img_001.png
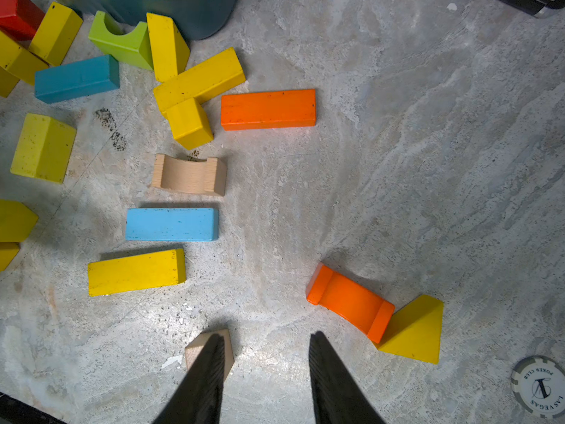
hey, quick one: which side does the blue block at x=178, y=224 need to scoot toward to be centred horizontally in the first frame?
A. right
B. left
A.
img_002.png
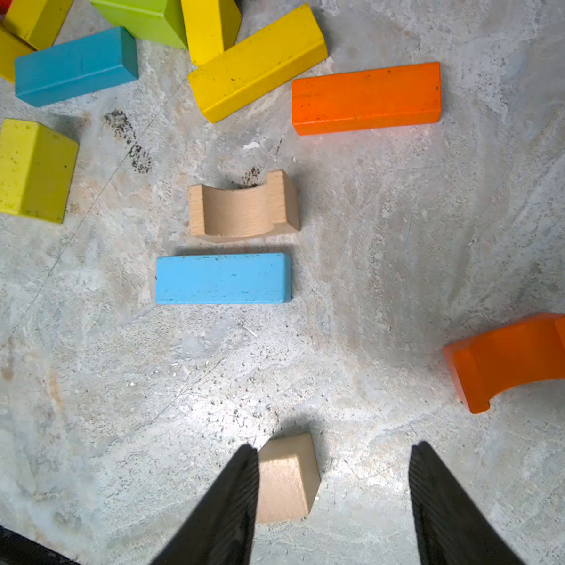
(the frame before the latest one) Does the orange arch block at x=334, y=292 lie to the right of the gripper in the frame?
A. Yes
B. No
A.
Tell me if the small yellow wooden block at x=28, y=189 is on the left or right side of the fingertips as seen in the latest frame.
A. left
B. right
A.
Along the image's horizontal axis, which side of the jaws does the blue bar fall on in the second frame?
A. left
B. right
A.
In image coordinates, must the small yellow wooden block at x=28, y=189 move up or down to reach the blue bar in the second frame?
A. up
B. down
A.
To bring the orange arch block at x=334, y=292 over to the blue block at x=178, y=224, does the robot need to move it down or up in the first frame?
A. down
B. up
B.
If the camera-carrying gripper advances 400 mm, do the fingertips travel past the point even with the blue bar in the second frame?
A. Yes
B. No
A.
